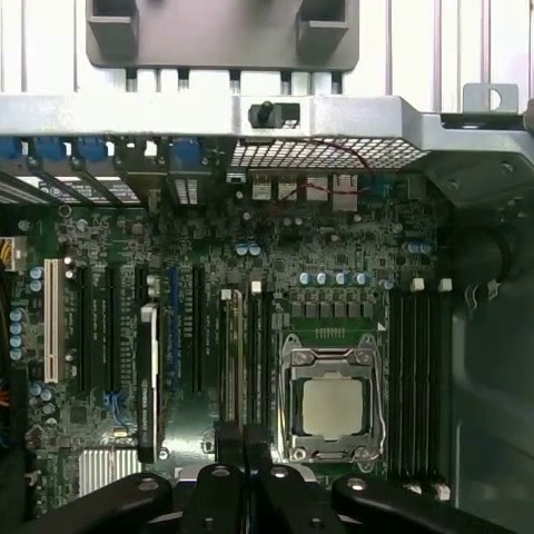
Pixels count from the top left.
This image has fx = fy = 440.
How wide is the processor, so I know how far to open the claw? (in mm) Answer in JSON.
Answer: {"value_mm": 44}
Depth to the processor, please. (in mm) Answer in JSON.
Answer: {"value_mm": 315}
